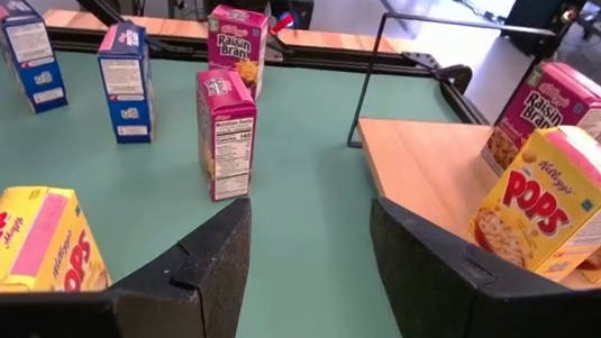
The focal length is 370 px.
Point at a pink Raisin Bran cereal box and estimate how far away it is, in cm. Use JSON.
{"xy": [226, 104], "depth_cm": 32.5}
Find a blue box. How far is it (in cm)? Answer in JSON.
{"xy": [14, 18], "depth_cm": 40.5}
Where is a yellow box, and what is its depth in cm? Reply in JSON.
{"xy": [565, 197], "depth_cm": 25.5}
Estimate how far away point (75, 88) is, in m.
0.53
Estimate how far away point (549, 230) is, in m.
0.27
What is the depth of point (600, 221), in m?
0.24
